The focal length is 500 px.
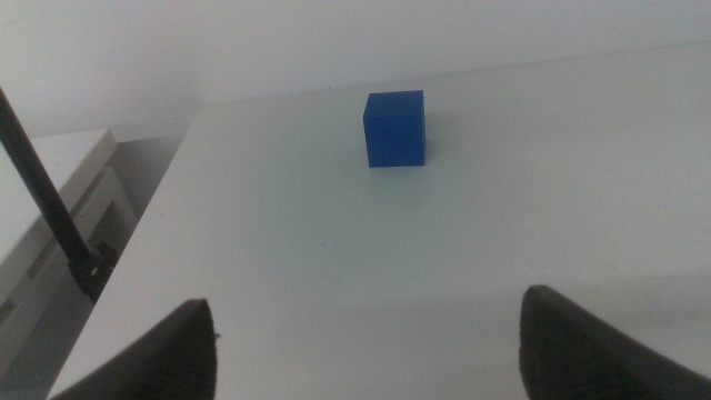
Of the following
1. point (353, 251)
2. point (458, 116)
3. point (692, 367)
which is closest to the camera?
point (692, 367)

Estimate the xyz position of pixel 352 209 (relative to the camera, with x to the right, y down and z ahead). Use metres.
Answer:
(-0.002, 0.007, 0.394)

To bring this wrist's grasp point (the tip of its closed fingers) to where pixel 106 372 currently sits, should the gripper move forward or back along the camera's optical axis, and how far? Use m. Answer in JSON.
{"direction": "back", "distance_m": 0.034}

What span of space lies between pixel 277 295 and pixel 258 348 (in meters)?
0.043

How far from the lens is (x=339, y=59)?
0.583 m

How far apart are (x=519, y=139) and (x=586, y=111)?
0.264ft

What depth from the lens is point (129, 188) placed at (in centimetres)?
67.7

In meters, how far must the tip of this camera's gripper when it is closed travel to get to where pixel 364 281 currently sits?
0.208

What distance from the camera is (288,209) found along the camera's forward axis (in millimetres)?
405

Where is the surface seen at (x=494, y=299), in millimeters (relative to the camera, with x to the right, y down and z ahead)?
(83, 59, 299)

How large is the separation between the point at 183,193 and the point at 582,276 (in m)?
0.326

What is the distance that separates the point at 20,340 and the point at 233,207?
0.194 metres

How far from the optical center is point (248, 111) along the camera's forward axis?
1.941 ft

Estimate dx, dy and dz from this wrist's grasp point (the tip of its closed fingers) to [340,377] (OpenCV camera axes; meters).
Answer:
(-0.012, 0.063, 0.149)

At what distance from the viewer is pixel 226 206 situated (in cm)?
42.1

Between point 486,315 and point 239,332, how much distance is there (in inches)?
5.75

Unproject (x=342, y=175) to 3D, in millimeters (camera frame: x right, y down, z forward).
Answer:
(-10, -22, 440)

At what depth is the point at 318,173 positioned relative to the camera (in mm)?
447

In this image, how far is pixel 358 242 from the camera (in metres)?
0.360

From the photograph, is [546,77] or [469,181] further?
[546,77]

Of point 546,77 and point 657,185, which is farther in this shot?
point 546,77

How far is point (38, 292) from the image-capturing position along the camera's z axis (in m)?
0.425

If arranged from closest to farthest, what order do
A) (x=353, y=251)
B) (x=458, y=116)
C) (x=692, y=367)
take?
1. (x=692, y=367)
2. (x=353, y=251)
3. (x=458, y=116)

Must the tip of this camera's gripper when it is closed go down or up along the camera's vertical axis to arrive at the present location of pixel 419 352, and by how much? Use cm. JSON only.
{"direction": "down", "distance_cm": 5.2}

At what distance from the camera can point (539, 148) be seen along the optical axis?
0.434 m

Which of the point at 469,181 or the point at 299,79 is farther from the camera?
the point at 299,79

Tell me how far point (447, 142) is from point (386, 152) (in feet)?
0.230
